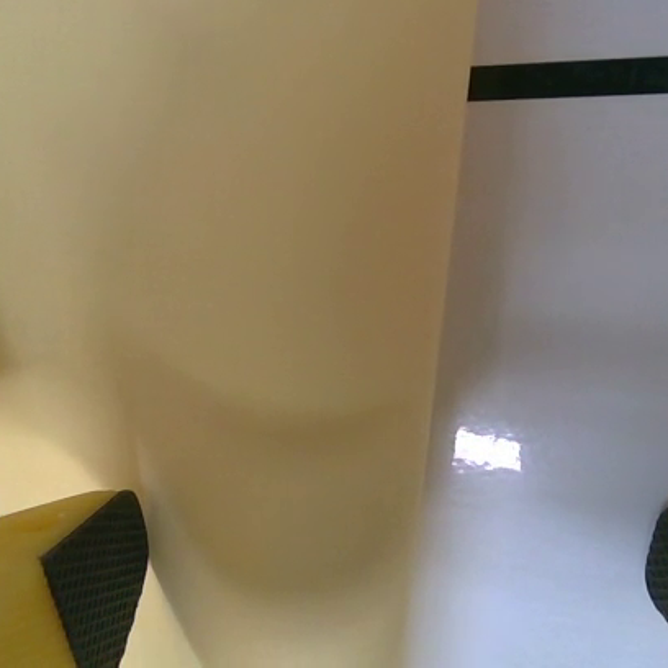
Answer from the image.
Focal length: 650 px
Relative to the gripper, the yellow paper sheet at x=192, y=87 is on the left.
In the wrist view, the vertical jog that puts the tool tip in line with the yellow paper sheet is 5.9 centimetres up.
Ignoring sideways offset, the yellow paper sheet is ahead of the fingertips along the tool axis by 0.8 centimetres.
